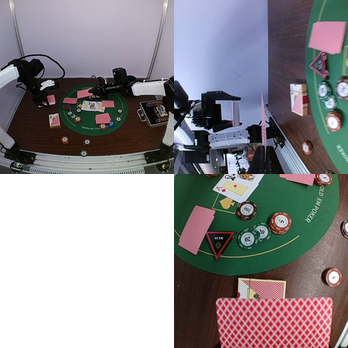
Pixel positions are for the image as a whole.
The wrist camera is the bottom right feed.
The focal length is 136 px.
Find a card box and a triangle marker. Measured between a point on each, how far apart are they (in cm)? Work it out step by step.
Card box: pixel (262, 289), depth ~ 25.4 cm
Triangle marker: pixel (220, 242), depth ~ 24.9 cm
Difference across the image ~ 12.5 cm
Depth difference = 25.4 - 24.9 = 0.5 cm
Distance = sqrt(difference across the image**2 + depth difference**2) = sqrt(12.5**2 + 0.5**2) = 12.5 cm
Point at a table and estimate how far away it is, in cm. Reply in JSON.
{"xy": [179, 307], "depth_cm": 26.4}
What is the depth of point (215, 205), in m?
0.25
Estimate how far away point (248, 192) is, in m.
0.26
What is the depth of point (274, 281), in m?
0.26
